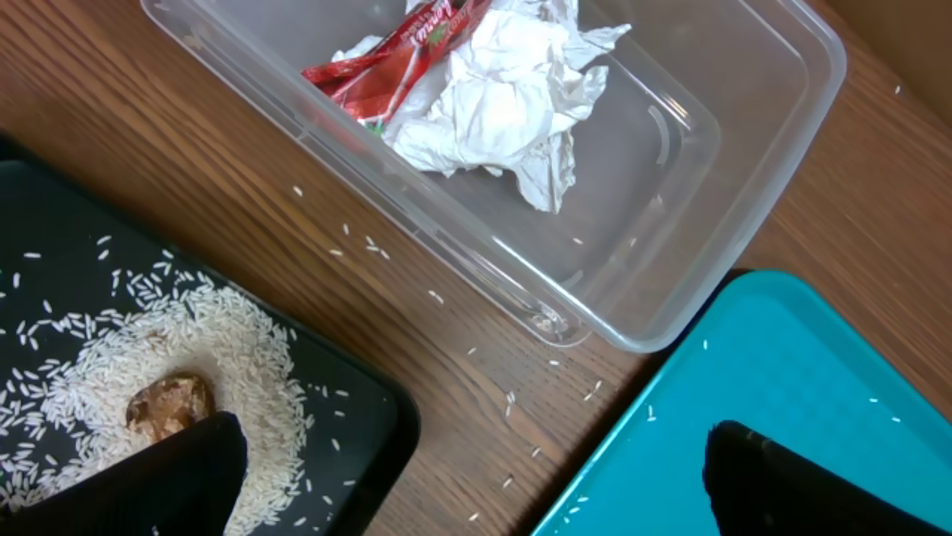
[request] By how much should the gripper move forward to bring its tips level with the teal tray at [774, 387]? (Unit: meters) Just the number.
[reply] 0.178
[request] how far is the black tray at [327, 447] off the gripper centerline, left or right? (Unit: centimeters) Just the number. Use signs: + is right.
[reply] -8.1
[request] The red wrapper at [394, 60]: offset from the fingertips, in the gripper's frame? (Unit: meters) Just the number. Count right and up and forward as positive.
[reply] [-0.041, 0.060, 0.191]
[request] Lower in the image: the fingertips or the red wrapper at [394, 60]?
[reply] the fingertips
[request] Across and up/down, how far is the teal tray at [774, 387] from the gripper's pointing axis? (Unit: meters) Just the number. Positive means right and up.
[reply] [0.195, -0.135]
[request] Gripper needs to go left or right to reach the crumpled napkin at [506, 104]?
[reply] right
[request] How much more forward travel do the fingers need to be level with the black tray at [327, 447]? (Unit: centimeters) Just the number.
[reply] 12.1
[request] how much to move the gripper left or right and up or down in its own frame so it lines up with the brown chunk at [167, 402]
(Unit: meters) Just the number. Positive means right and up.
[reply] [-0.154, -0.092]
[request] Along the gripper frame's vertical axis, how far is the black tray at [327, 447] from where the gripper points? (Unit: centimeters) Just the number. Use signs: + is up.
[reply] -13.0
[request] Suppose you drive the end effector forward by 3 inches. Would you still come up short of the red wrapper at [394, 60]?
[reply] yes
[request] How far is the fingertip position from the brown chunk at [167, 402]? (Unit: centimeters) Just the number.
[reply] 21.2
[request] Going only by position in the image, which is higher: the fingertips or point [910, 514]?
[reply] the fingertips
